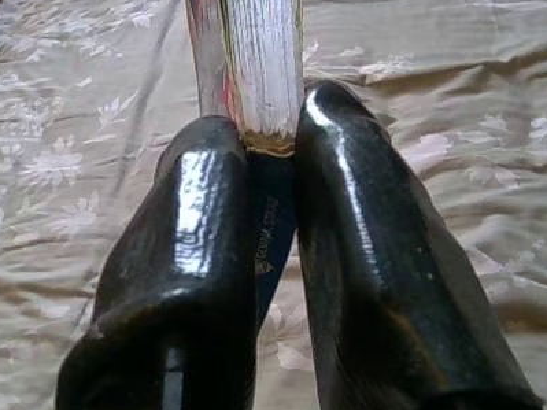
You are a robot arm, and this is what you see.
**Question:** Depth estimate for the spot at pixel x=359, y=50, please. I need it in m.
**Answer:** 0.689 m

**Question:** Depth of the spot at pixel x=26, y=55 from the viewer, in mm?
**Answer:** 833 mm

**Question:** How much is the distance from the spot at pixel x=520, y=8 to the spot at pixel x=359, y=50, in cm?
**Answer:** 20.5 cm

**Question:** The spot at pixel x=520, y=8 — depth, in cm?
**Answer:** 68.5 cm

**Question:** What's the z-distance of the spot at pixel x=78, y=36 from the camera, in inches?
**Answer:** 33.2 in

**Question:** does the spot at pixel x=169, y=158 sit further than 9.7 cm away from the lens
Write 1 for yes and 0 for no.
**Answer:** 0

